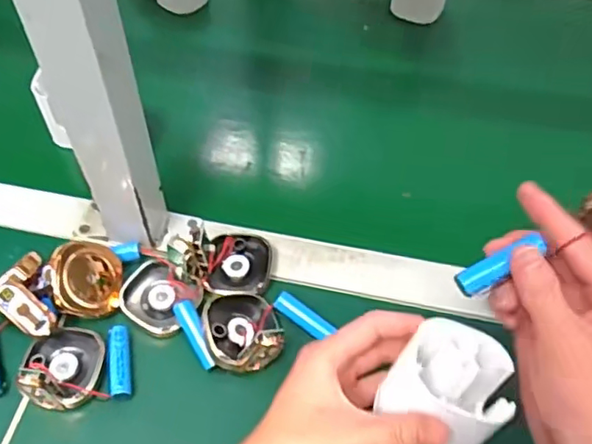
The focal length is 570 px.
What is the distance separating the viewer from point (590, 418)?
284 mm

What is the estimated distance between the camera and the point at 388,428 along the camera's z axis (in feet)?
0.958

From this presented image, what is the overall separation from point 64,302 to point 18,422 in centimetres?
8.3

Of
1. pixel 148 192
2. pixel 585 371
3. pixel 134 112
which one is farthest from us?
pixel 148 192

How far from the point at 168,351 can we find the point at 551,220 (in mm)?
258

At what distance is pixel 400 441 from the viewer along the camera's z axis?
0.288m

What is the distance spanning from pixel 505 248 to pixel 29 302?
0.996 ft

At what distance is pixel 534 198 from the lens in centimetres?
32.1

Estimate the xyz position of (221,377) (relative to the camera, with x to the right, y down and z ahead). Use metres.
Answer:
(-0.051, 0.107, 0.392)

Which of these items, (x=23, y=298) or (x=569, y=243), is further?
(x=23, y=298)

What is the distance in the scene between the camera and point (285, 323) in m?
0.412

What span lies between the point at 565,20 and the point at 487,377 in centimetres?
53.7

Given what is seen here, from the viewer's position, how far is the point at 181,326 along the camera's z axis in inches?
15.75

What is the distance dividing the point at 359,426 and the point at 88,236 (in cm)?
27.2

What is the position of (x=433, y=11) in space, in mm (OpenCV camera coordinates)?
(152, -234, 650)

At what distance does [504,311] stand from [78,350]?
0.915 ft

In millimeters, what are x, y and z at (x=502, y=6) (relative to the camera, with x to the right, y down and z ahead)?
(236, -247, 675)

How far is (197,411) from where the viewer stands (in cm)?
38.2

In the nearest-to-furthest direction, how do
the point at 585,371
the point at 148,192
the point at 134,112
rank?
1. the point at 585,371
2. the point at 134,112
3. the point at 148,192

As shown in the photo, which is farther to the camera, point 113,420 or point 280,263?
point 280,263

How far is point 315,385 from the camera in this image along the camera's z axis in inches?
12.55

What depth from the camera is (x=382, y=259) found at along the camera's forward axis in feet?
1.504

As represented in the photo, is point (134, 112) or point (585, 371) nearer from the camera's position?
point (585, 371)
